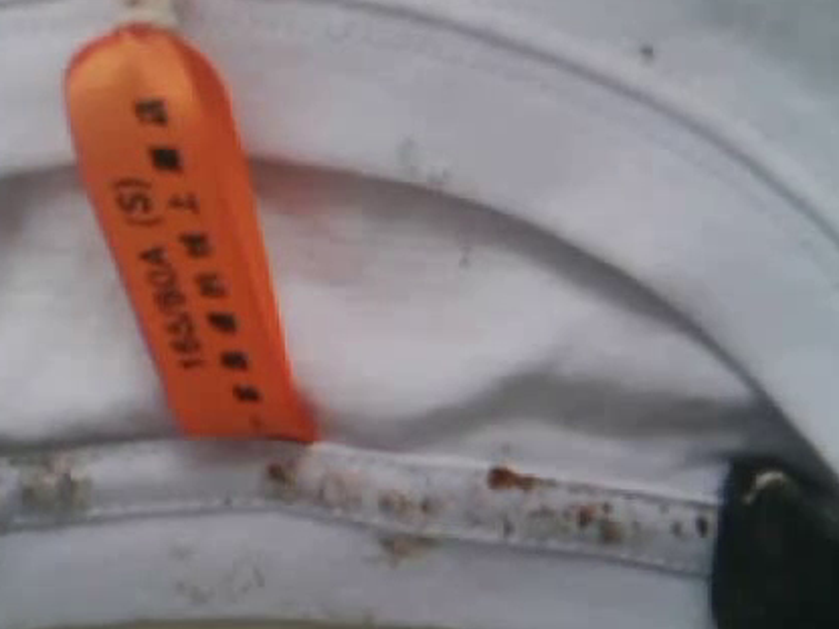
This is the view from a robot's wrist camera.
### Where does the collar seen at (532, 110) sit laterally compared with the fingertips? Roughly is fine.
Right: 2 cm

### The small orange tag seen at (191, 251) closer than 2 cm to the fingertips?
No

### Depth reading at the collar seen at (532, 110)? Roughly is fine.
10 cm

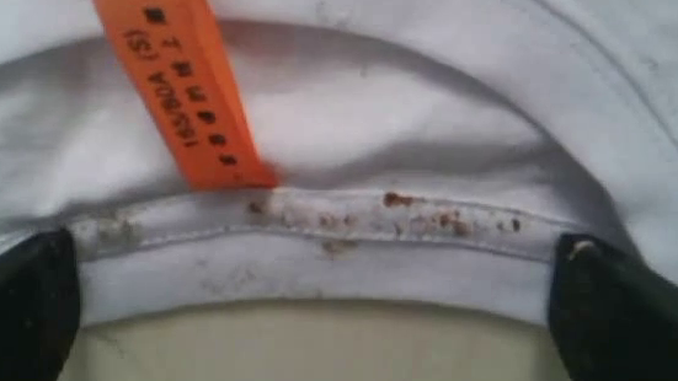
### Where does the collar seen at (412, 267) sit laterally compared with the fingertips? Roughly is fine.
Right: 2 cm

### The orange neck tag seen at (180, 82) closer than 7.5 cm to the fingertips?
Yes

### Depth reading at the collar seen at (412, 267)? Roughly is fine.
12 cm

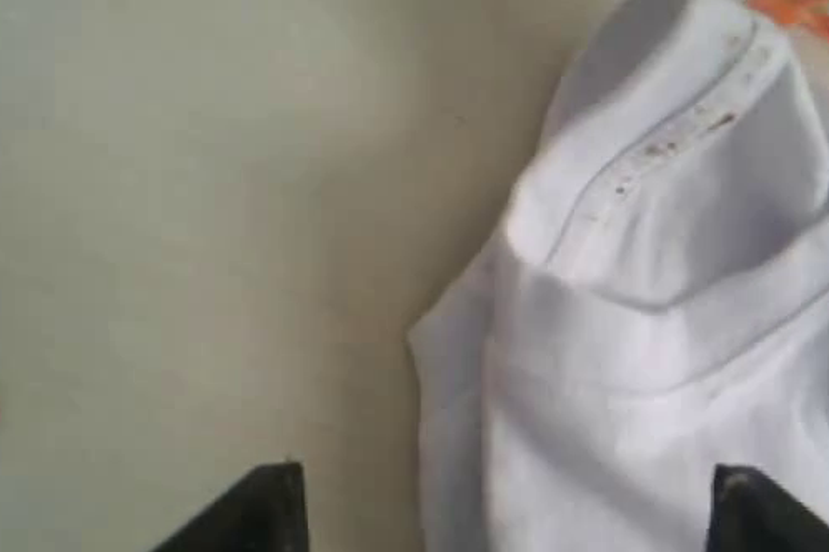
### Where does the orange tag seen at (814, 9) sit laterally compared with the fingertips? Roughly is fine.
Right: 8 cm

### Depth reading at the orange tag seen at (814, 9)? Roughly is fine.
21 cm

